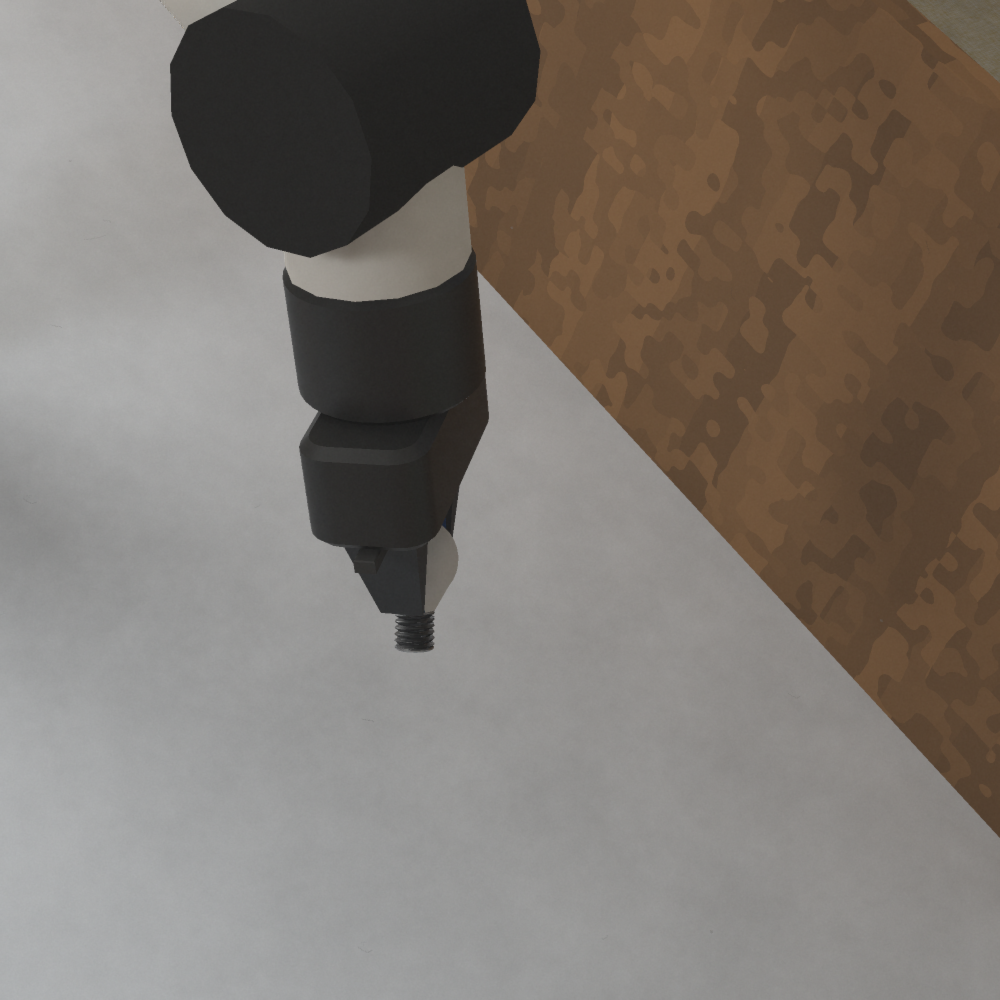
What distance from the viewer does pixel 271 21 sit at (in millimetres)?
687

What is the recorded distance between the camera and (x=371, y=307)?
75.6cm

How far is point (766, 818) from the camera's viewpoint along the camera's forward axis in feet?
3.633

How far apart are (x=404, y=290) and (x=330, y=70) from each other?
10.0 centimetres

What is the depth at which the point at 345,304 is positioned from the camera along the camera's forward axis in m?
0.758

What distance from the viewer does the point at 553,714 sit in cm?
111.3

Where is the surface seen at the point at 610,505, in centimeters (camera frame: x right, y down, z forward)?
(6.5, 0.3, 122.3)

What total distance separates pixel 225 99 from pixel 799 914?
55.9cm

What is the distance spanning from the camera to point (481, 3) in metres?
0.733

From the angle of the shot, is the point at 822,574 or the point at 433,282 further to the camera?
the point at 822,574

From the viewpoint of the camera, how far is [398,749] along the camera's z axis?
3.516 ft

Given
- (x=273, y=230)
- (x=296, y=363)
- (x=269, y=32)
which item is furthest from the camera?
(x=296, y=363)

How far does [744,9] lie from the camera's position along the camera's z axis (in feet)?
3.523

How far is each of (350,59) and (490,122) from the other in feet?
0.249

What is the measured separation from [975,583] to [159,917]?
451 mm

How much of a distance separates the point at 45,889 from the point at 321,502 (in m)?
0.294

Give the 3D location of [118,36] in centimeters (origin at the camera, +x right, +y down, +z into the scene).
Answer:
(-25.2, -30.6, 137.4)

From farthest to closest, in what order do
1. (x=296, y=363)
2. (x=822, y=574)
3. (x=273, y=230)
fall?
1. (x=822, y=574)
2. (x=296, y=363)
3. (x=273, y=230)

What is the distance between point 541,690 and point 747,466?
0.608ft

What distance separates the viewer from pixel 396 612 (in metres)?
0.846

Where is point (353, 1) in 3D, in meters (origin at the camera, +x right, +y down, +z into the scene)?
(-0.050, -0.169, 0.703)

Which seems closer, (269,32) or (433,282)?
(269,32)
